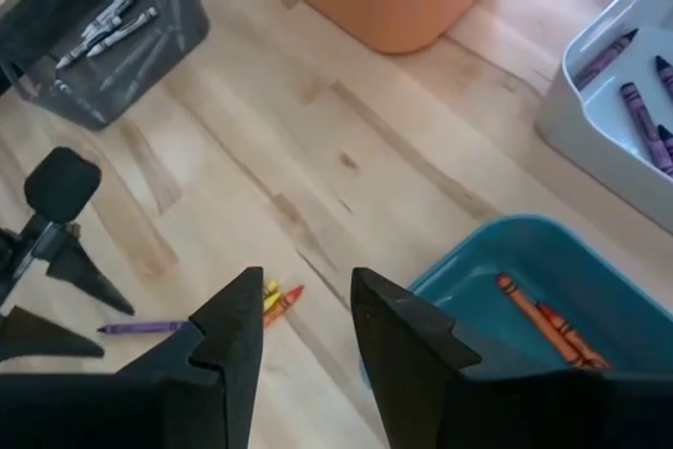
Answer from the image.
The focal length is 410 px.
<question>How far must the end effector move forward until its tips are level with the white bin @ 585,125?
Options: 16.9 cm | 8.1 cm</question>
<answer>16.9 cm</answer>
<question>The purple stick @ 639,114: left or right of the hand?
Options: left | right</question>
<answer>right</answer>
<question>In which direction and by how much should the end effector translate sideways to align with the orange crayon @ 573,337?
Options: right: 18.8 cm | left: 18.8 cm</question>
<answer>right: 18.8 cm</answer>
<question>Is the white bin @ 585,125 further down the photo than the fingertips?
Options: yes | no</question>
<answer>no</answer>
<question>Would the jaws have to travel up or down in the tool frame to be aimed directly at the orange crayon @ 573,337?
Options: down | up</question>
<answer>down</answer>
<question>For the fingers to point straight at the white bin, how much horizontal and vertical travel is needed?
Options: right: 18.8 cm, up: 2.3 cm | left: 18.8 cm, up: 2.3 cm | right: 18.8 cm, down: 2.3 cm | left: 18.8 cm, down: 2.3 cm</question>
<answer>right: 18.8 cm, up: 2.3 cm</answer>
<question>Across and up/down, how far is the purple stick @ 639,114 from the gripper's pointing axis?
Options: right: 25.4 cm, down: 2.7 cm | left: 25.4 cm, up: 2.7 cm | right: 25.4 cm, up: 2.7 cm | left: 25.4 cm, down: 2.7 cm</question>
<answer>right: 25.4 cm, up: 2.7 cm</answer>
